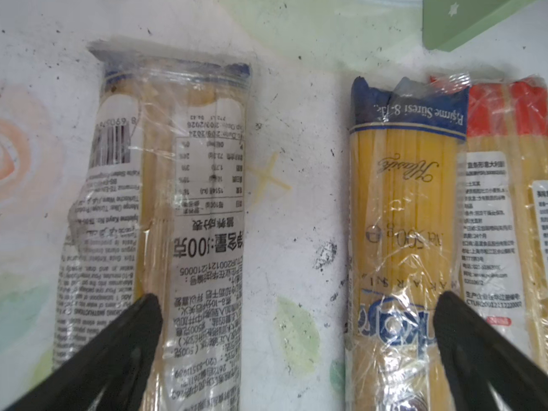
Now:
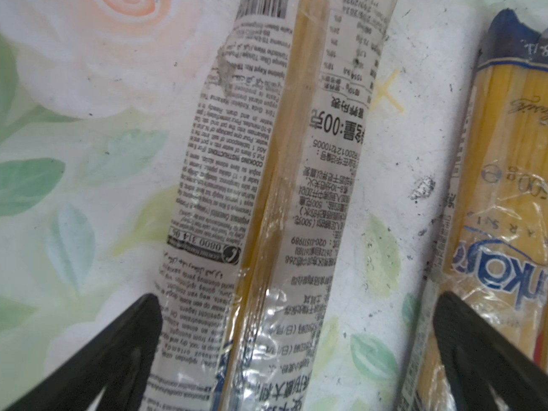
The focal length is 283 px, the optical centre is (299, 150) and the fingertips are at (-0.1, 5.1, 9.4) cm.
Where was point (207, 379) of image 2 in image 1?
out of view
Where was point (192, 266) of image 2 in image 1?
out of view
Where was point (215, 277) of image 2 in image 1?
out of view
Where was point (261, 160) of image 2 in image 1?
[128, 307]
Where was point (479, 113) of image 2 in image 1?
[355, 177]
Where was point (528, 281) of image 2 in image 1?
[425, 328]
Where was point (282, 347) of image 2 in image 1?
out of view
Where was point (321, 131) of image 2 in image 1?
[187, 257]
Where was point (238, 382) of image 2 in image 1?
out of view
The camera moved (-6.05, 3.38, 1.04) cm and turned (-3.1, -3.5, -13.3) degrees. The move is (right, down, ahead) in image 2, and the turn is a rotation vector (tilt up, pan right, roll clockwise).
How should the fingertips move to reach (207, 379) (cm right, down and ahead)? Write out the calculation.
Match in image 1: out of view, so can't triangulate
Depth ≈ 11.4 cm
Right of the camera ≈ -3.7 cm
Down from the camera ≈ 8.7 cm
Offset = (right, down, depth) - fingertips = (-3.7, 8.7, 11.4) - (-0.1, 5.1, 9.4) = (-3.6, 3.6, 2.0) cm
Would the fingertips close on that exact spot? no
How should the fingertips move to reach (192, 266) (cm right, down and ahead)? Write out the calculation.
Match in image 1: out of view, so can't triangulate
Depth ≈ 11.4 cm
Right of the camera ≈ -4.3 cm
Down from the camera ≈ 4.4 cm
Offset = (right, down, depth) - fingertips = (-4.3, 4.4, 11.4) - (-0.1, 5.1, 9.4) = (-4.2, -0.7, 2.0) cm
Would the fingertips close on that exact spot? no
